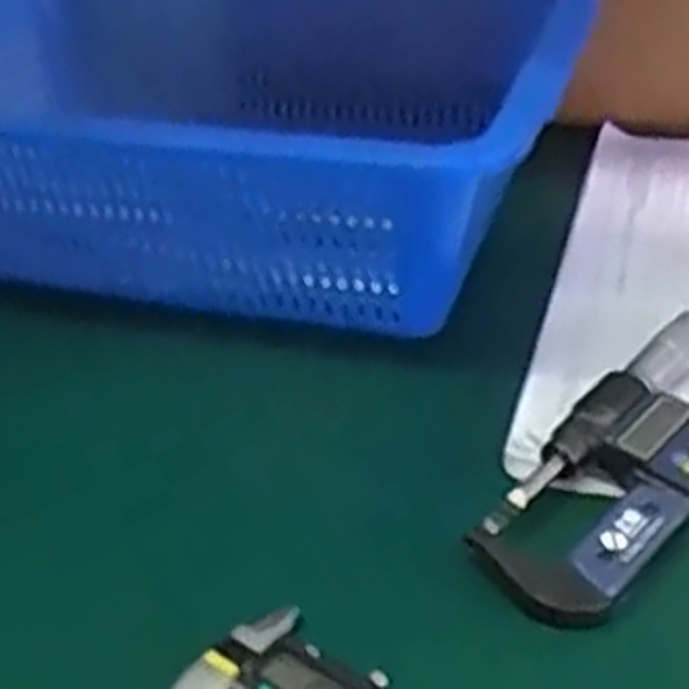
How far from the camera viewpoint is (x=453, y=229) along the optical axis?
1.722 feet

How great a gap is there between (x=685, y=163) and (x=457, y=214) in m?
0.221

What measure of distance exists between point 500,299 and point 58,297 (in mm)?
199

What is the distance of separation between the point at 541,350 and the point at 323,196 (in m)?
0.115

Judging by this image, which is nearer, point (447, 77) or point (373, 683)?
point (373, 683)

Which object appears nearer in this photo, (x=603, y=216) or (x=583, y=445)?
(x=583, y=445)

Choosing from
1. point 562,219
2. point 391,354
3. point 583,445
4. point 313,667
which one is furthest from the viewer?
point 562,219

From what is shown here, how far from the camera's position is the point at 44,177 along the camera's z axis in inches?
21.87

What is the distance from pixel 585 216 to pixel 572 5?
0.106m

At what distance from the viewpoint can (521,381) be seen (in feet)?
1.743

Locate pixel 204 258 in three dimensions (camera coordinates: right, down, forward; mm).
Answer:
(-63, -39, 578)

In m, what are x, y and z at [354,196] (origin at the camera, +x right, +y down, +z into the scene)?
(0.004, -0.058, 0.505)

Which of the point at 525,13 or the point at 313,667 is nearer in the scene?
the point at 313,667

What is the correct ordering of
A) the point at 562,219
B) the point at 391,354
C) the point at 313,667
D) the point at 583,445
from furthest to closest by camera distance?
the point at 562,219 > the point at 391,354 > the point at 583,445 > the point at 313,667

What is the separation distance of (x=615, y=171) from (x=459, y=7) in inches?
4.72

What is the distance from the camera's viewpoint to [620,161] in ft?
2.274

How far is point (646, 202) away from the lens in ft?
2.126

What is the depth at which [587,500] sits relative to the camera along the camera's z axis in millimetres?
472

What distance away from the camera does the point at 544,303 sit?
22.73 inches

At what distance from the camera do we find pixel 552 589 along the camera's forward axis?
1.394 ft

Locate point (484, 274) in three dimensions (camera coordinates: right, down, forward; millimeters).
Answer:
(63, -32, 588)

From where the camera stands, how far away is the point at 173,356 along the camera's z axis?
54.9 centimetres

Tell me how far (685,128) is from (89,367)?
1.169 feet
